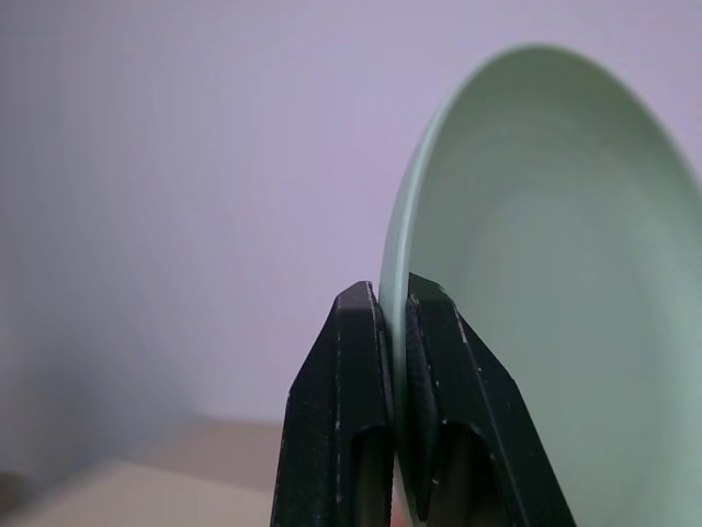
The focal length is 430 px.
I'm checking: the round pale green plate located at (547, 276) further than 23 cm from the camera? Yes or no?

no

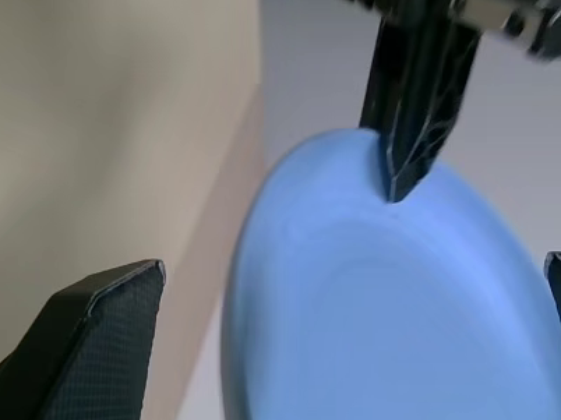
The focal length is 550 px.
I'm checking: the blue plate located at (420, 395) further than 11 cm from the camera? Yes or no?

yes

